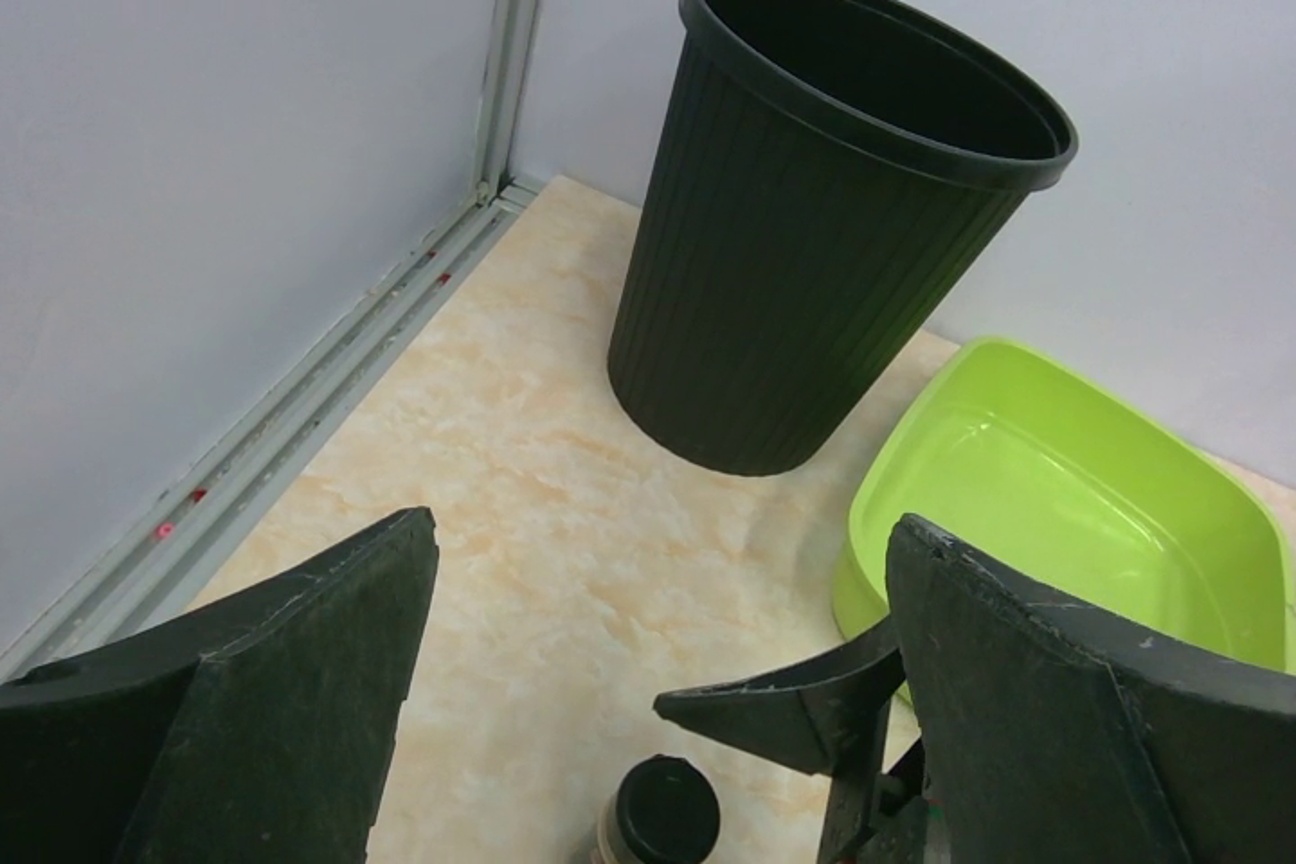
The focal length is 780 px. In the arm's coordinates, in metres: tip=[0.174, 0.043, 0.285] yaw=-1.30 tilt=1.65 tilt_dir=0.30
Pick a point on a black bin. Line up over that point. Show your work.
Black bin: pixel (866, 139)
Spot straight below the gripper: below the picture
Error right in the picture ≈ 0.103 m
Error up in the picture ≈ 0.256 m
Picture right, in the arm's axes = (cos(yaw), sin(yaw)) = (cos(-1.30), sin(-1.30)) = (0.267, -0.964)
Picture up, in the arm's axes = (-sin(yaw), cos(yaw)) = (0.964, 0.267)
Move = error right × picture right + error up × picture up = 0.103 × (0.267, -0.964) + 0.256 × (0.964, 0.267) = (0.274, -0.031) m
Target = tip + move = (0.174, 0.043) + (0.274, -0.031) = (0.448, 0.012) m
Distance to move = √(0.274² + (-0.031)²) = 0.276 m
Lined up before the move (within 0.02 m)? 0.276 ≥ 0.02, so no
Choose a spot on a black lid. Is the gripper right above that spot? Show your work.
Black lid: pixel (665, 801)
Spot straight below the gripper: below the picture
Error right in the picture ≈ 0.057 m
Error up in the picture ≈ 0.015 m
Picture right, in the arm's axes = (cos(yaw), sin(yaw)) = (cos(-1.30), sin(-1.30)) = (0.267, -0.964)
Picture up, in the arm's axes = (-sin(yaw), cos(yaw)) = (0.964, 0.267)
Move = error right × picture right + error up × picture up = 0.057 × (0.267, -0.964) + 0.015 × (0.964, 0.267) = (0.030, -0.051) m
Target = tip + move = (0.174, 0.043) + (0.030, -0.051) = (0.204, -0.008) m
Distance to move = √(0.030² + (-0.051)²) = 0.059 m
Lined up (within 0.02 m)? 0.059 ≥ 0.02, so no
